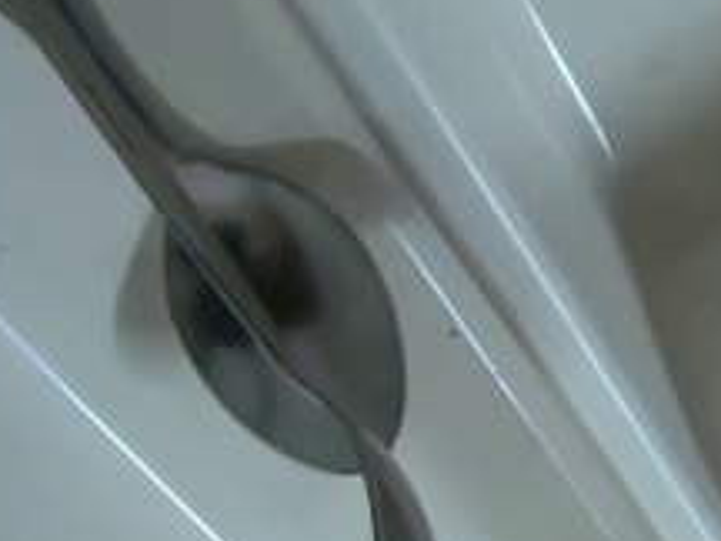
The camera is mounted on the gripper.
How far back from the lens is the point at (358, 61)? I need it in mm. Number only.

134

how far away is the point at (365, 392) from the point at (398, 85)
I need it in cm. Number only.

4.7

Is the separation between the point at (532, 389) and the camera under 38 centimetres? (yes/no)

yes

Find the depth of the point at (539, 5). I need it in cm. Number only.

13.1

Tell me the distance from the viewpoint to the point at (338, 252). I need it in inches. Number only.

5.8

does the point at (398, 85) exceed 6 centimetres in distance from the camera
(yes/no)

yes

